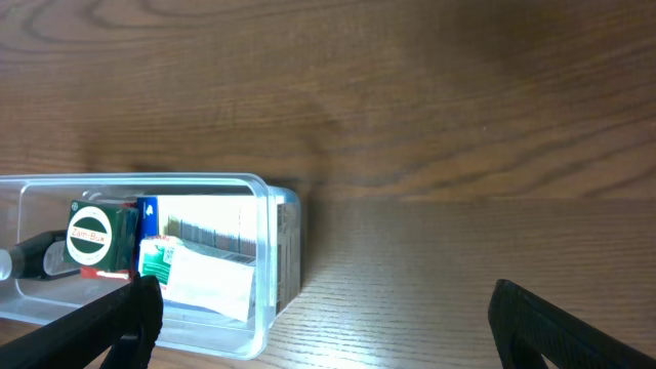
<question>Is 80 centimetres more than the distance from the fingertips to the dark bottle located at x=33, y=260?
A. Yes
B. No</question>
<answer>A</answer>
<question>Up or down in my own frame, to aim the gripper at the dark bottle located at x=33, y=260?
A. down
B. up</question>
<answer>A</answer>
